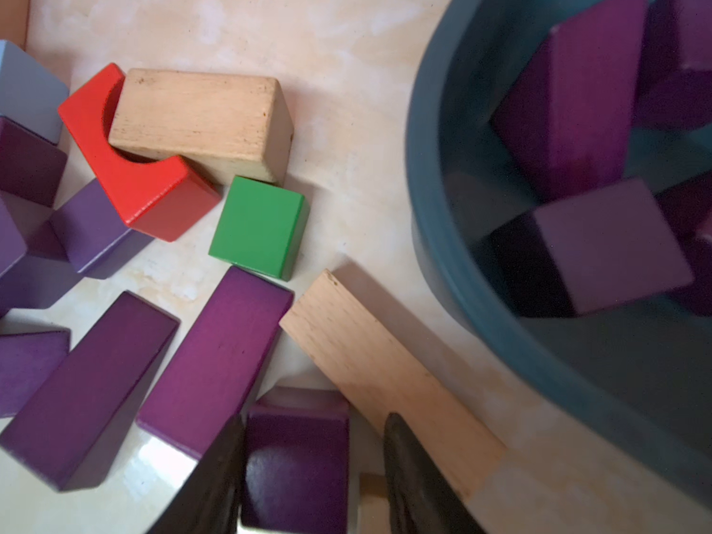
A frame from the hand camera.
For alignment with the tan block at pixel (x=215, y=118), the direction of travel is left.
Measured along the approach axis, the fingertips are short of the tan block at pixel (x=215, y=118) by 5.6 cm.
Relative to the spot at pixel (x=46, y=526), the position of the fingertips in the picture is higher.
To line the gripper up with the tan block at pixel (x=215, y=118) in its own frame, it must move 7.7 cm up.
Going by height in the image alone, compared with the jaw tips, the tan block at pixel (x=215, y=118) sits higher.
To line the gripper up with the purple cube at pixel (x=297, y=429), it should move 0.4 cm left and 1.0 cm up.
